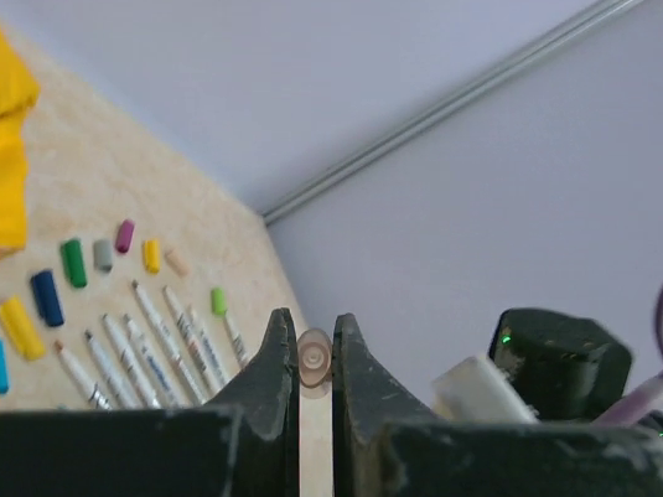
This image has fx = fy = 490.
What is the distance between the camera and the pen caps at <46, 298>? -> 32.1cm
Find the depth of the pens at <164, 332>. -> 42.6cm
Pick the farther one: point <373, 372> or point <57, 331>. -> point <57, 331>
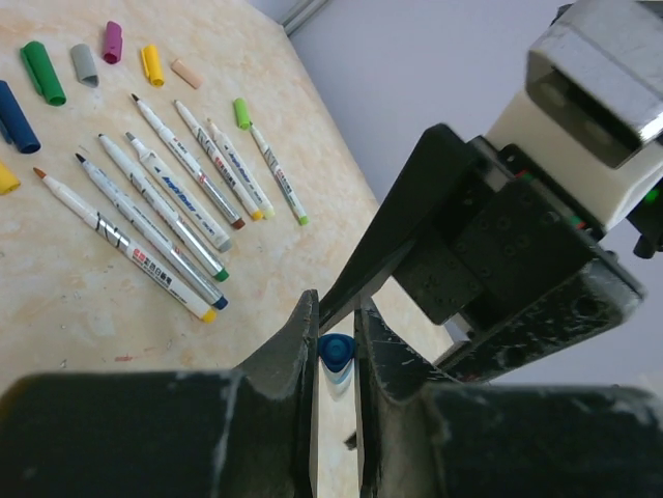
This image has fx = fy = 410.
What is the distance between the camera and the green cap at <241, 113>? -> 44.8cm
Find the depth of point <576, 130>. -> 13.3cm
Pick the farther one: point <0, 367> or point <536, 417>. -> point <0, 367>
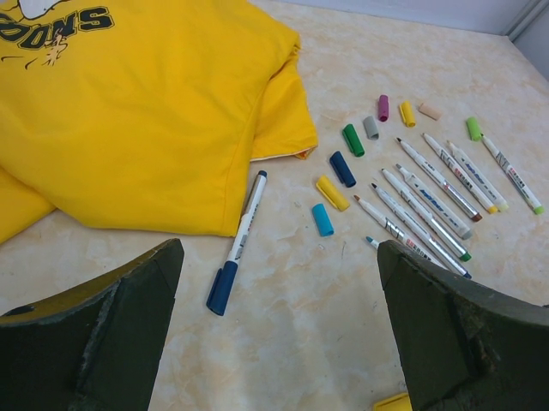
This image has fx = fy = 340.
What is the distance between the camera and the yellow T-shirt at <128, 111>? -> 25.7cm
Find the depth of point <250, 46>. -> 35.3cm
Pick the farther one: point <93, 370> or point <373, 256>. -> point <373, 256>
